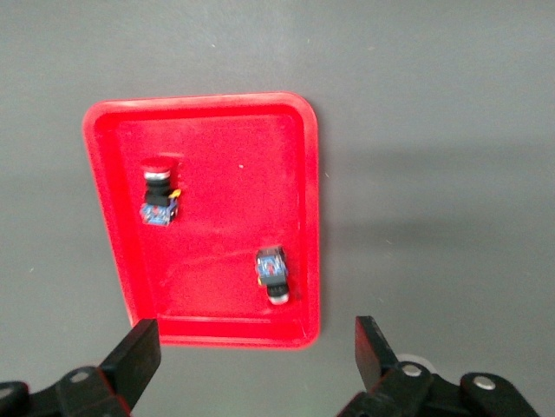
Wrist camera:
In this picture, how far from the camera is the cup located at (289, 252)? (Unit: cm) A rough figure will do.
No cup in view.
Distance of point (427, 271) from camera < 20 centimeters?
No.
Where along the depth axis is point (184, 321), counting from the camera? (Unit: cm) A rough figure will do.
~49 centimeters.
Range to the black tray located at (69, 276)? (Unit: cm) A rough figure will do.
Not visible.
